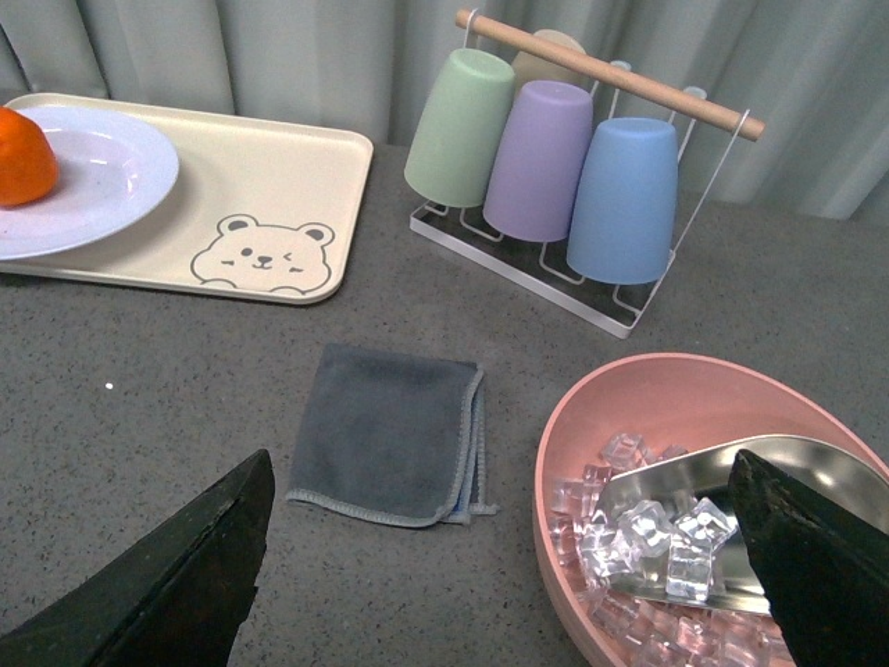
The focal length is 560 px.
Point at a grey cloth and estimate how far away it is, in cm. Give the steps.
Location: (391, 441)
Edge pixels: (301, 425), (484, 451)
Span in the image = sqrt((484 - 301)^2 + (451 - 425)^2) = 185 px
Real span ≈ 12.3 cm
Depth = focal length * real span / span in the image = 560 * 12.3 / 185 = 37.2 cm
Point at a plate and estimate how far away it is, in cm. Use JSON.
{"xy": [118, 163], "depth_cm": 53.4}
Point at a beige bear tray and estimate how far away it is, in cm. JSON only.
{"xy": [257, 216], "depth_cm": 51.8}
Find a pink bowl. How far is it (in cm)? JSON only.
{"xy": [692, 402], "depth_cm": 34.4}
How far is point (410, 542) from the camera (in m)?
0.332
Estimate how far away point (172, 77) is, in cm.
58.3
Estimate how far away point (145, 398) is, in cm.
37.6
